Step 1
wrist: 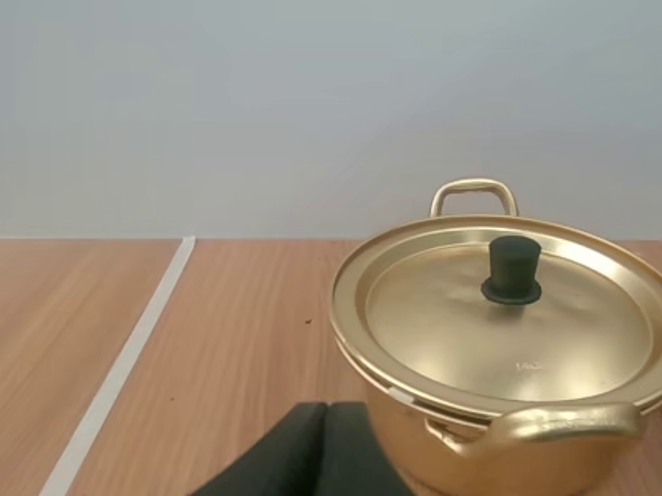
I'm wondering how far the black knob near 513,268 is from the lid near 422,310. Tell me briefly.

Best guess: 46 mm.

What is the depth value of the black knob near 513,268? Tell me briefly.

Roughly 263 mm.

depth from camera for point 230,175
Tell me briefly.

Estimated at 478 mm.

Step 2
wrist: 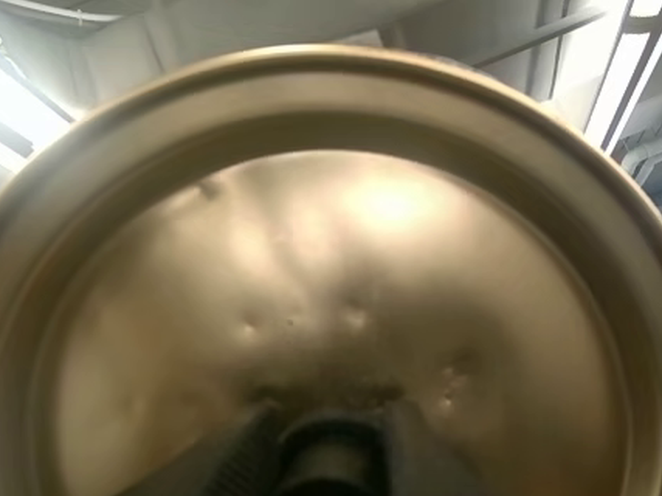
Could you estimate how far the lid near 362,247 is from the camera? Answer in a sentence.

That's 135 mm.

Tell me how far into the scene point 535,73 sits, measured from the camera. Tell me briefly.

Roughly 2189 mm from the viewpoint.

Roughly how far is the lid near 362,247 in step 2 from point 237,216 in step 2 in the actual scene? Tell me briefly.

About 28 mm.

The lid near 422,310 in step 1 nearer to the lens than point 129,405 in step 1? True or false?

true

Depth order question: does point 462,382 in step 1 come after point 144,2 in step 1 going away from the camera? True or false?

false

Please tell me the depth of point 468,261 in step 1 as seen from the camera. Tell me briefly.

Maybe 315 mm.

